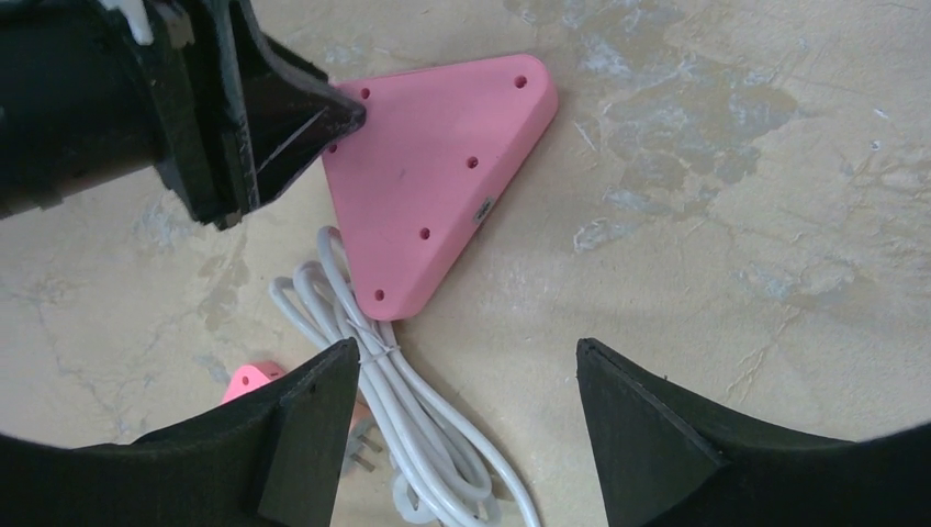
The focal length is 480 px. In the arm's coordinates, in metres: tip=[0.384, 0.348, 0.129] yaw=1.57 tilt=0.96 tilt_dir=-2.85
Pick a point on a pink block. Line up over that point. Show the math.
Pink block: at (422, 170)
Spot straight below the gripper: (550, 337)
Error right in the picture ~ -0.055 m
Error up in the picture ~ 0.084 m
Picture right, in the arm's axes = (cos(yaw), sin(yaw)) = (cos(1.57), sin(1.57)) = (0.001, 1.000)
Picture up, in the arm's axes = (-sin(yaw), cos(yaw)) = (-1.000, 0.001)
Move = error right * picture right + error up * picture up = -0.055 * (0.001, 1.000) + 0.084 * (-1.000, 0.001) = (-0.084, -0.055) m
Target = tip + move = (0.384, 0.348) + (-0.084, -0.055) = (0.300, 0.293) m
Distance to move = sqrt((-0.084)**2 + (-0.055)**2) = 0.100 m
Lined up to begin with (within 0.02 m)? 0.100 >= 0.02, so no
